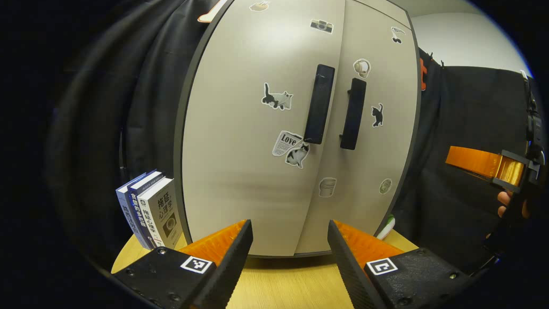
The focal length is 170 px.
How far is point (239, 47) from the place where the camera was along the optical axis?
0.232 metres

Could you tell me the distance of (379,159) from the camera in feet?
1.001

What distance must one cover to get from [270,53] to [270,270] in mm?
593

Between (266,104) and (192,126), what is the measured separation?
0.433ft

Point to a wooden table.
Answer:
[283, 290]

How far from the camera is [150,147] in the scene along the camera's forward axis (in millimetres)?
580

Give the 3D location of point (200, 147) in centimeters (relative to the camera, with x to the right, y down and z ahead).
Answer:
(-12.7, -1.3, 27.2)

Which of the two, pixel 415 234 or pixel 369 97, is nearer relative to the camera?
pixel 369 97

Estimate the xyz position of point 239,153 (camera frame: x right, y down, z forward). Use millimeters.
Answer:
(-57, -2, 278)

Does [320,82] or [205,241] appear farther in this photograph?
[320,82]

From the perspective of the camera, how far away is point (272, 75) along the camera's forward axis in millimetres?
249

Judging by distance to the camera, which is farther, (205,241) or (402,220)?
(402,220)

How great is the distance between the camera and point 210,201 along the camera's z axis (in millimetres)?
299

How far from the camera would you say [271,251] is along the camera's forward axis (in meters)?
0.344

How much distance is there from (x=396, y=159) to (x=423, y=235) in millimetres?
656

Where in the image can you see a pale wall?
(464,40)

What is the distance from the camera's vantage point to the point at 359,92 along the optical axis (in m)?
0.249

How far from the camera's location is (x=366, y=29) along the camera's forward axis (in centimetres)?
22.6

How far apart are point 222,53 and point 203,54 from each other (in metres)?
0.036
